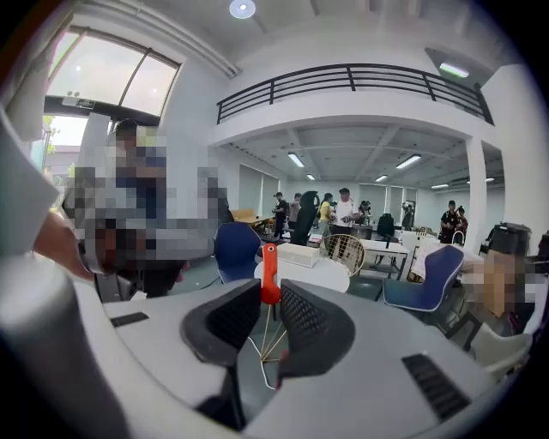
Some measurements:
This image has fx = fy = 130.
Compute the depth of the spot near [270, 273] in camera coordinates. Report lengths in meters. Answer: 0.12 m.
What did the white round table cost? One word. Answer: Unknown
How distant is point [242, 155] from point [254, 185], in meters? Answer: Around 1.20 m, point to point.
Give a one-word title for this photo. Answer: Workspace
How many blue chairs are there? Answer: There are two blue chairs.
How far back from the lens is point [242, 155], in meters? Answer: The depth is 3.88 m.
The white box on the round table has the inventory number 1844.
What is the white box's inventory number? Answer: The white box's inventory number is 1844.
